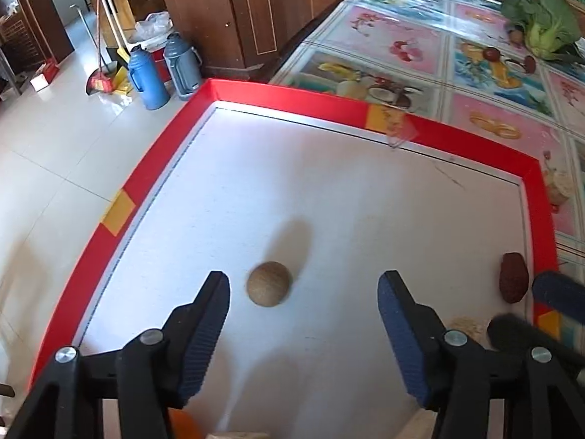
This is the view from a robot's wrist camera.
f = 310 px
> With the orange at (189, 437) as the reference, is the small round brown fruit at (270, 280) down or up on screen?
up
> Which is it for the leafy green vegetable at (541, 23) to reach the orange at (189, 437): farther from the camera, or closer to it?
closer
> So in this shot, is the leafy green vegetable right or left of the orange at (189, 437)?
right
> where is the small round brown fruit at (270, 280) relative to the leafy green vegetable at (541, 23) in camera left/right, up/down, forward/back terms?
346 millimetres to the left, then 282 millimetres down, then 132 millimetres back
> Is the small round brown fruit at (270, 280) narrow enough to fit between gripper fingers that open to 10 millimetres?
no
